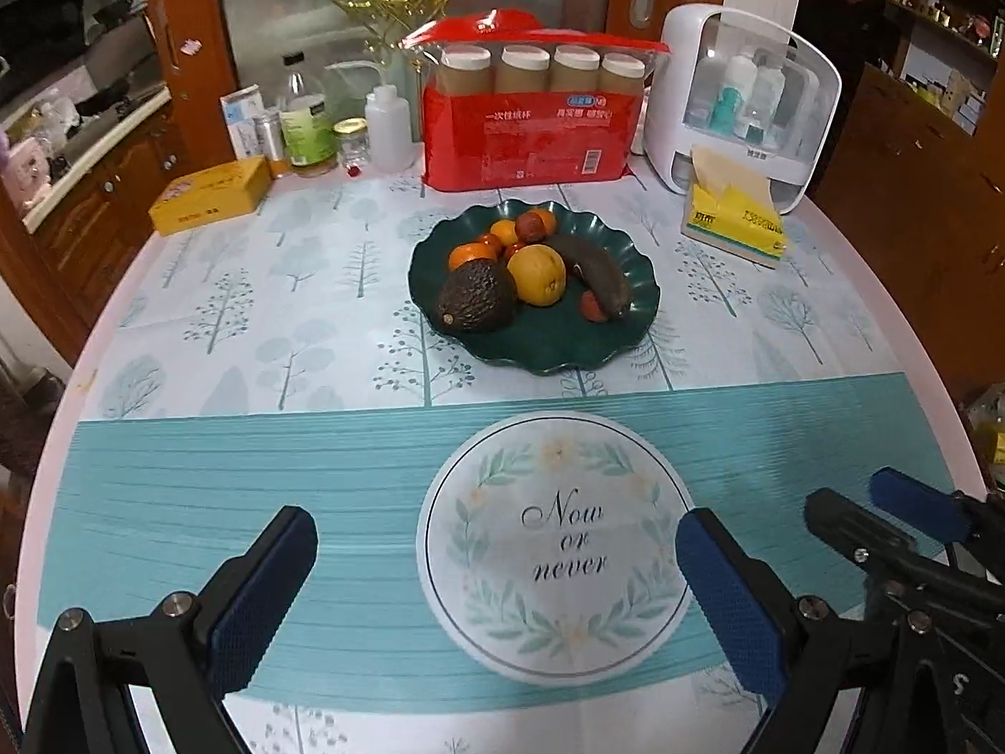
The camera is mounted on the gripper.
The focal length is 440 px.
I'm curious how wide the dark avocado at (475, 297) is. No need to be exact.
64 mm
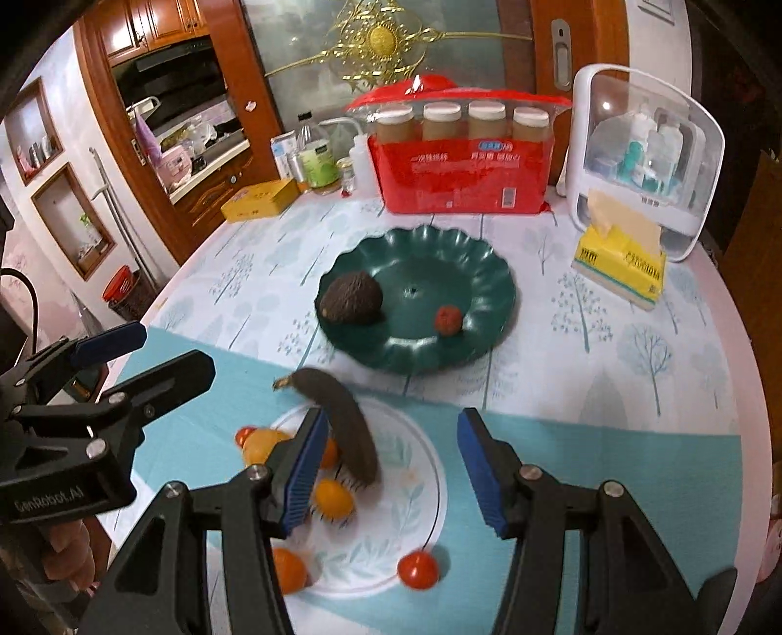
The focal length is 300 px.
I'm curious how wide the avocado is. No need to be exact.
69 mm
